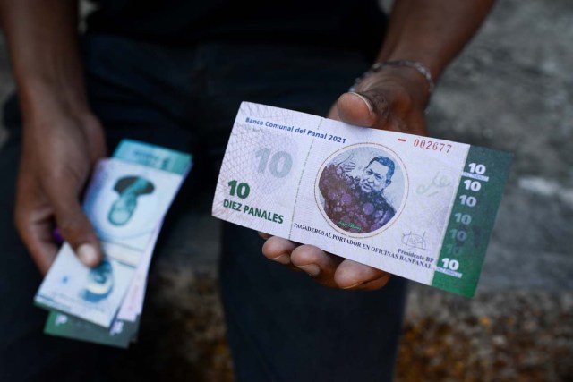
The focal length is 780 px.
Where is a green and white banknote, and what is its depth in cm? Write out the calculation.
Pixel: (365, 193)
Endpoints: (226, 158), (491, 225)
Size in the image = √((491 − 226)² + (225 − 158)²) = 273 px
Real size ≈ 15.0 cm
Distance from the camera = focal length × real size ÷ size in the image = 780 × 15.0 ÷ 273 = 42.9 cm
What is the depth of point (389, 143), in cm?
42.0
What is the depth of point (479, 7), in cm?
52.8
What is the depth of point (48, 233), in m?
0.514
